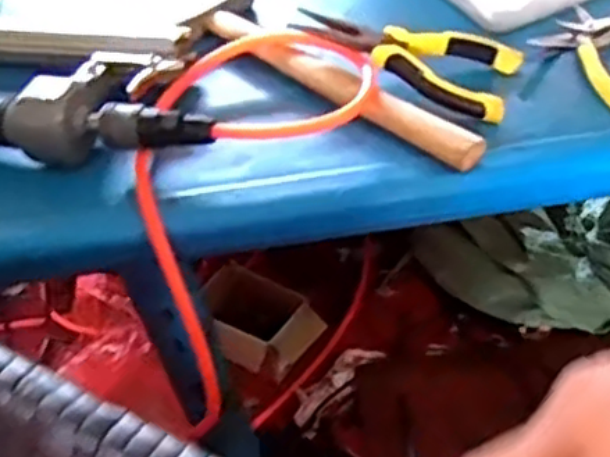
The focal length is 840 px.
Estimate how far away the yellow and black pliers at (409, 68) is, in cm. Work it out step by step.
Opposite edges: (292, 26), (504, 107)
True size across the view: about 16.0 cm
Size in the image = sqrt((504 - 292)^2 + (107 - 26)^2) = 227 px
Distance = focal length * true size / size in the image = 840 * 16.0 / 227 = 59.2 cm
